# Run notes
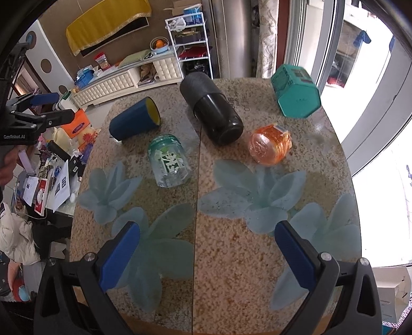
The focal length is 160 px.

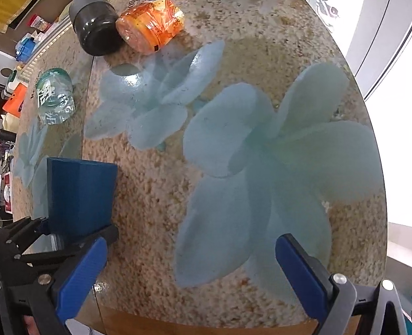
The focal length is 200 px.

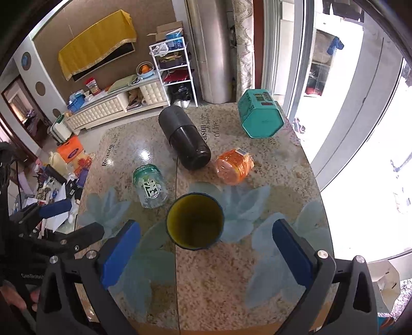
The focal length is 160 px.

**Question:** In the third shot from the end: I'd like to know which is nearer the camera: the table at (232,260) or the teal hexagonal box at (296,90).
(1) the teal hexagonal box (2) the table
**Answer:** (2)

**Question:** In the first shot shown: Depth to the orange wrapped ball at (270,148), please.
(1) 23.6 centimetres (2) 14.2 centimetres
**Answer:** (1)

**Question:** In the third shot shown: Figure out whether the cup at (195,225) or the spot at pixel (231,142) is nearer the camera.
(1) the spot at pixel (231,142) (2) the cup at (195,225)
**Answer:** (2)

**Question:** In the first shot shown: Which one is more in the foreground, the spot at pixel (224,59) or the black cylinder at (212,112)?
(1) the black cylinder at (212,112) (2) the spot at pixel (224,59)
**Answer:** (1)

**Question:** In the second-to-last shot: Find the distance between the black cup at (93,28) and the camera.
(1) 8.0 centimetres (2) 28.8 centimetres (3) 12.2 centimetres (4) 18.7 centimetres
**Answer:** (4)

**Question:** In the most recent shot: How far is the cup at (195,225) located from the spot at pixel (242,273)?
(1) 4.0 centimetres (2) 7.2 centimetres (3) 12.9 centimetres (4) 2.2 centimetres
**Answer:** (3)

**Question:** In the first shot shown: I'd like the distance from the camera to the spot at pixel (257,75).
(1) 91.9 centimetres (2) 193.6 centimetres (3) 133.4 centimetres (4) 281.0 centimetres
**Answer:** (3)

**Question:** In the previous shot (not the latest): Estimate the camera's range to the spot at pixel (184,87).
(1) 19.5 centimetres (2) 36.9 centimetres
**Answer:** (1)

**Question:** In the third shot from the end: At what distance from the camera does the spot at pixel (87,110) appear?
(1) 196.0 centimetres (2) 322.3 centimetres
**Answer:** (1)

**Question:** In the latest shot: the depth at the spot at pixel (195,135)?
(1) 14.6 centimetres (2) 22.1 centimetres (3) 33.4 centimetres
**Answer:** (3)

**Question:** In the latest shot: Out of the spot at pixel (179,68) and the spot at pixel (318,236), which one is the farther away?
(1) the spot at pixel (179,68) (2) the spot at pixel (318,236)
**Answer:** (1)

